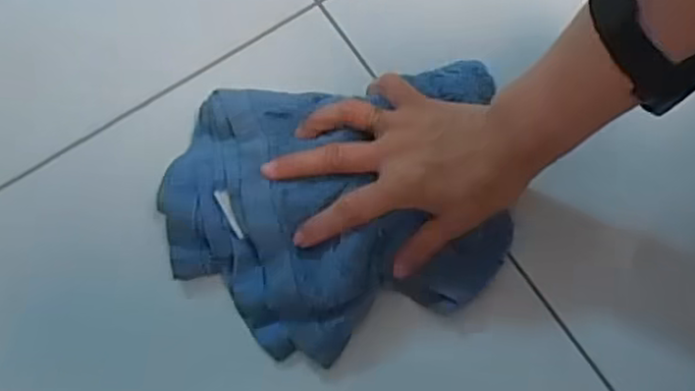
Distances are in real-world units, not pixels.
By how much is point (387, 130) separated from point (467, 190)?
0.205ft

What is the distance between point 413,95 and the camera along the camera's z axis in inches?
17.83

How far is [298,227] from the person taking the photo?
434 millimetres

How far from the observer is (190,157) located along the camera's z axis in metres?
0.460

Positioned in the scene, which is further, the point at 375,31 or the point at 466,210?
the point at 375,31

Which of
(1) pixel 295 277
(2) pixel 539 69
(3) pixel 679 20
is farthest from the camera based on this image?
(1) pixel 295 277

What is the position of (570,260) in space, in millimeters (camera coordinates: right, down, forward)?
(150, 44, 463)

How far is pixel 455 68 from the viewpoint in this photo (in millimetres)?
475

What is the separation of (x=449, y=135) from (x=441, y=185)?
0.032 meters

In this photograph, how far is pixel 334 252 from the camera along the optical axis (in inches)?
16.83

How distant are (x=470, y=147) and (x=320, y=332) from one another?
148 mm

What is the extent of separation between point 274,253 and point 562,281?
0.635 ft

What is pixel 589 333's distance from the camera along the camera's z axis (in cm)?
45.6

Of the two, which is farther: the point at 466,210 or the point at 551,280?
the point at 551,280

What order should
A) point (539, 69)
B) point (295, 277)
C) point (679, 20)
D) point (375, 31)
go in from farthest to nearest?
point (375, 31) > point (295, 277) > point (539, 69) > point (679, 20)

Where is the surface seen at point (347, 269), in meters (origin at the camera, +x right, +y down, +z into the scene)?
(0.000, 0.046, 0.425)

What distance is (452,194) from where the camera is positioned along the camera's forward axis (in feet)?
1.355

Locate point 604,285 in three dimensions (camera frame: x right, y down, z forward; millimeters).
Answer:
(170, 60, 458)

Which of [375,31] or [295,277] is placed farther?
[375,31]

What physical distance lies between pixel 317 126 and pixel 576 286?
203mm

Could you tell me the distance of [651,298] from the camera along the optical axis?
0.450 meters

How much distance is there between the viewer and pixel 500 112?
0.401m
